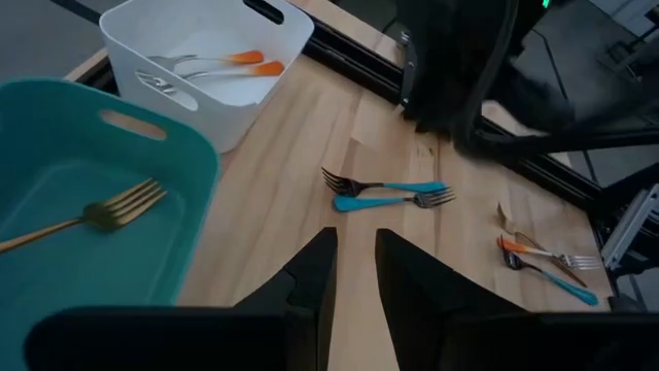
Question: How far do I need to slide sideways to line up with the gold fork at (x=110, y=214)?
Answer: left by 18.3 cm

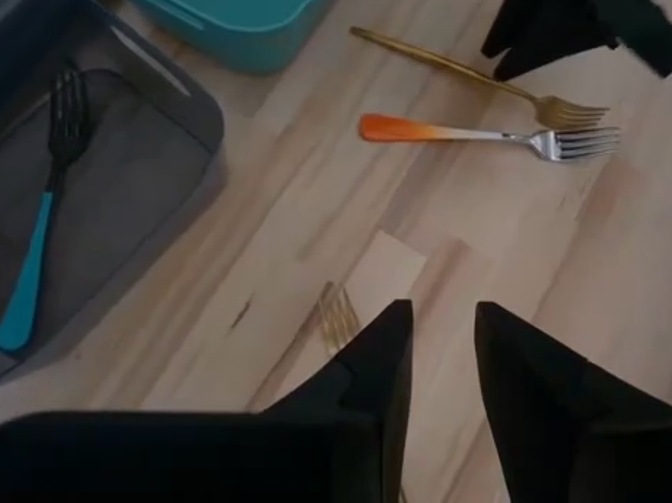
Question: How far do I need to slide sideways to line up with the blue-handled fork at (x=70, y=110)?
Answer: left by 23.3 cm

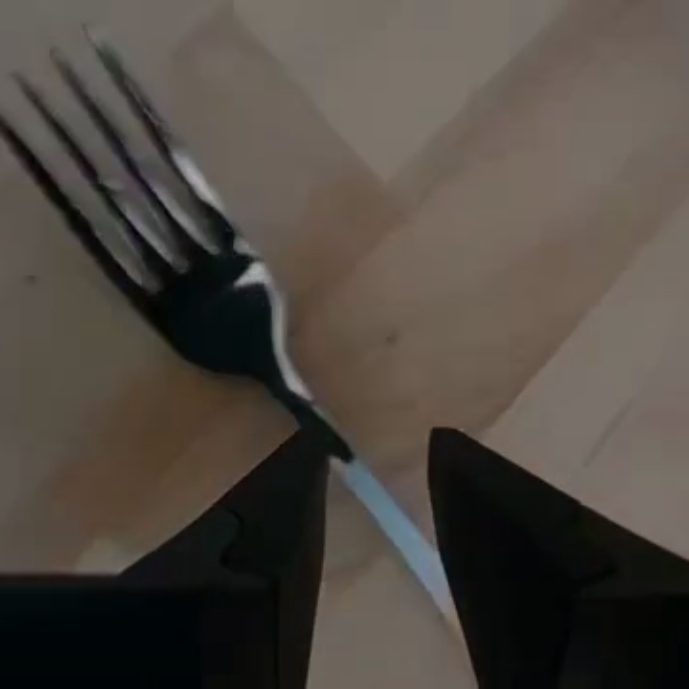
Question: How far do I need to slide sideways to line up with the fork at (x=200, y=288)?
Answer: left by 3.2 cm

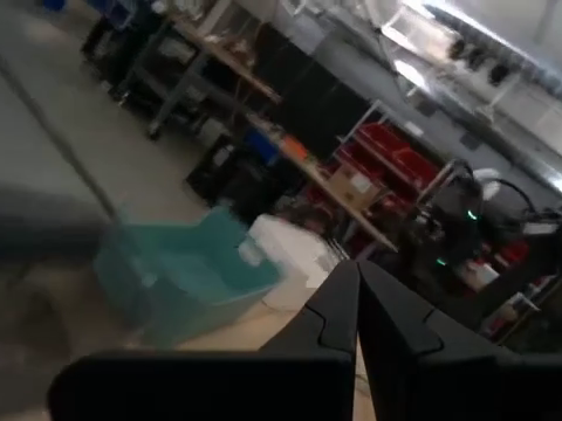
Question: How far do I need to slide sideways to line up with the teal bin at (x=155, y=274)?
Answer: left by 15.9 cm

